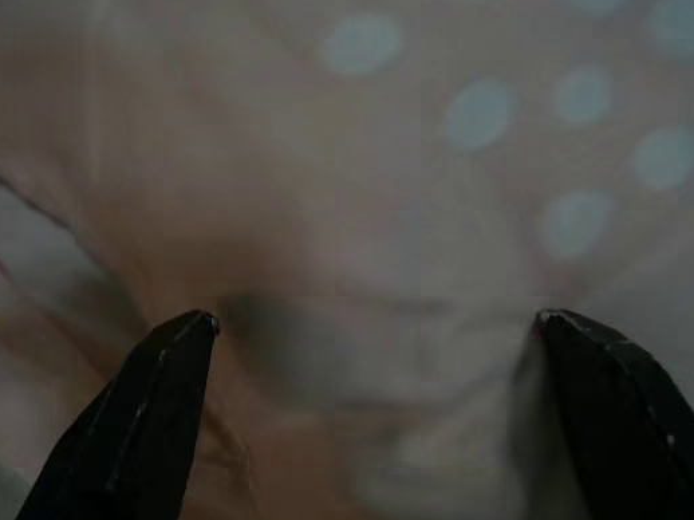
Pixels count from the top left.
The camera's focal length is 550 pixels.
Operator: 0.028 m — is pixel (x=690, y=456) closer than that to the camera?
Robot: No.
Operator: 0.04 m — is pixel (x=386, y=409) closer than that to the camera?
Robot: No.
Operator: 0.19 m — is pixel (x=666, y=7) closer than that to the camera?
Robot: Yes.
